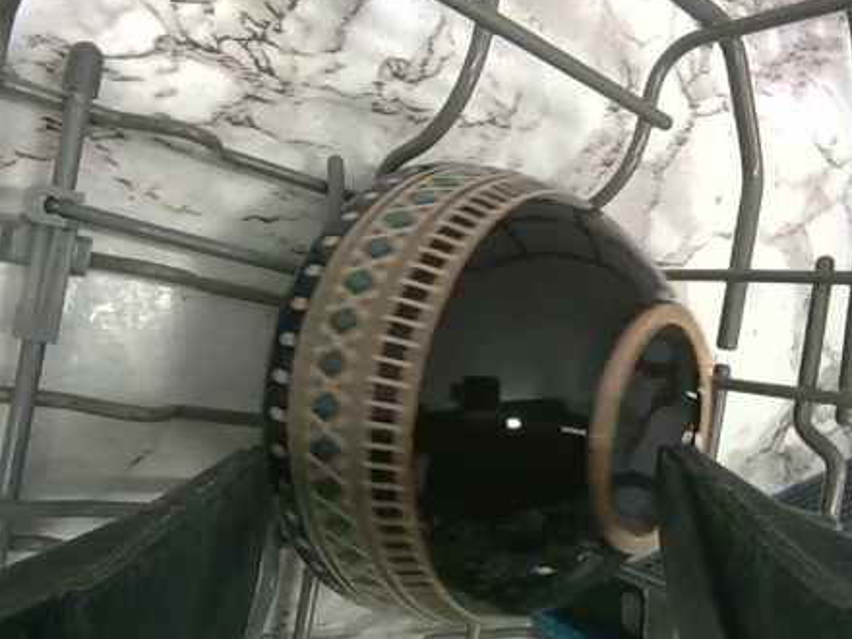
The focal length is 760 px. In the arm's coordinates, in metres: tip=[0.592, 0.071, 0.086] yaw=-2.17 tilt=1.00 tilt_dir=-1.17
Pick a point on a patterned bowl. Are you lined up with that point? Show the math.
Patterned bowl: pixel (485, 370)
Spot straight below the gripper: (471, 465)
Error right in the image ≈ -0.011 m
Error up in the image ≈ 0.020 m
Image right, in the arm's axes = (cos(yaw), sin(yaw)) = (cos(-2.17), sin(-2.17)) = (-0.564, -0.826)
Image up, in the arm's axes = (-sin(yaw), cos(yaw)) = (0.826, -0.564)
Move = error right * image right + error up * image up = -0.011 * (-0.564, -0.826) + 0.020 * (0.826, -0.564) = (0.023, -0.002) m
Target = tip + move = (0.592, 0.071) + (0.023, -0.002) = (0.615, 0.069) m
Length of the move = sqrt(0.023^2 + (-0.002)^2) = 0.023 m
Lined up (within 0.02 m)? 0.023 >= 0.02, so no
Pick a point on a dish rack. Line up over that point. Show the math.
Dish rack: pixel (41, 243)
Spot straight below the gripper: (471, 465)
Error right in the image ≈ -0.064 m
Error up in the image ≈ 0.044 m
Image right, in the arm's axes = (cos(yaw), sin(yaw)) = (cos(-2.17), sin(-2.17)) = (-0.564, -0.826)
Image up, in the arm's axes = (-sin(yaw), cos(yaw)) = (0.826, -0.564)
Move = error right * image right + error up * image up = -0.064 * (-0.564, -0.826) + 0.044 * (0.826, -0.564) = (0.072, 0.028) m
Target = tip + move = (0.592, 0.071) + (0.072, 0.028) = (0.664, 0.099) m
Length of the move = sqrt(0.072^2 + 0.028^2) = 0.077 m
Lined up to begin with (within 0.02 m)? 0.077 >= 0.02, so no
